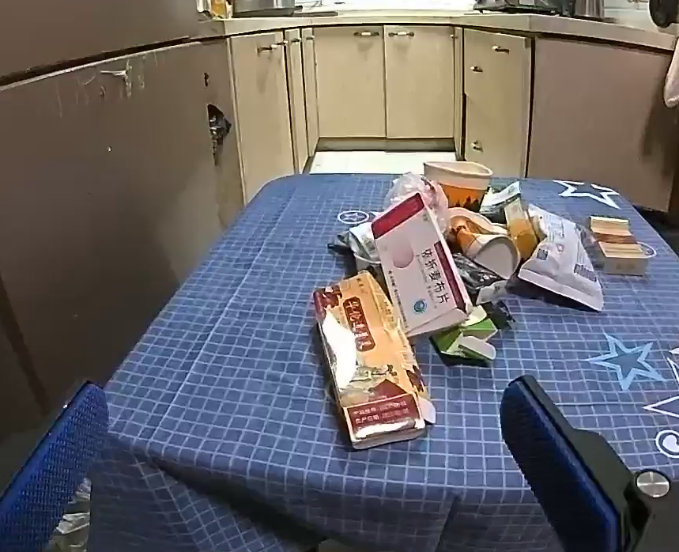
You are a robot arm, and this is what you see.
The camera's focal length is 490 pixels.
Question: Estimate how far the point at column 313, row 73 lies from the point at column 45, row 476 in the physical scene. Answer in m. Answer in JSON.
Answer: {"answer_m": 2.719}

Question: What's the camera depth reading for the red carton near column 370, row 361 (m)? Answer in JSON.
Answer: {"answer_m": 0.365}

